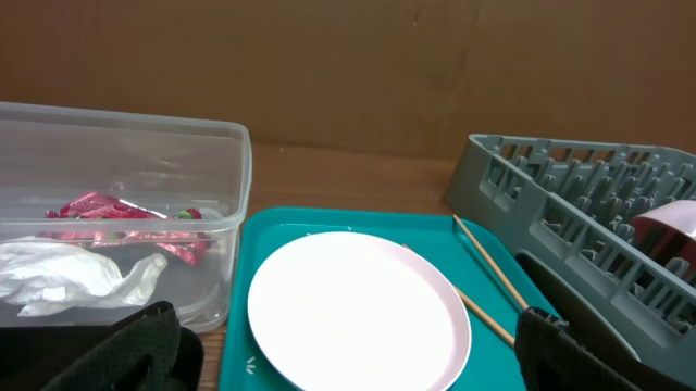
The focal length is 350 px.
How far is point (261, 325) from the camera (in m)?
0.263
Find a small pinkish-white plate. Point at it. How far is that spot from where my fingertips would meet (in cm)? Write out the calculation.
Where the fingertips would meet: pixel (346, 321), depth ≈ 9.5 cm
Small pinkish-white plate: pixel (359, 318), depth ≈ 30.2 cm
Ahead = object depth − fingertip depth = 30.2 − 9.5 = 20.7 cm
Right of the fingertips ≈ 0.9 cm
Down from the fingertips ≈ 7.1 cm
Straight-line distance = √(ahead² + right² + down²) = √(20.7² + 0.9² + 7.1²) = 21.9 cm
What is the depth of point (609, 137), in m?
0.718
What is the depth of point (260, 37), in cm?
51.6
